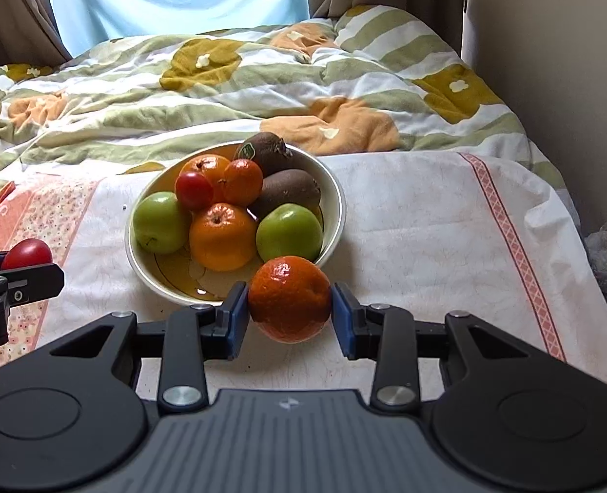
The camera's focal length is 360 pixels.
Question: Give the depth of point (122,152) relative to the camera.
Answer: around 75cm

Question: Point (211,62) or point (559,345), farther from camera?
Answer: point (211,62)

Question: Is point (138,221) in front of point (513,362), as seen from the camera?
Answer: no

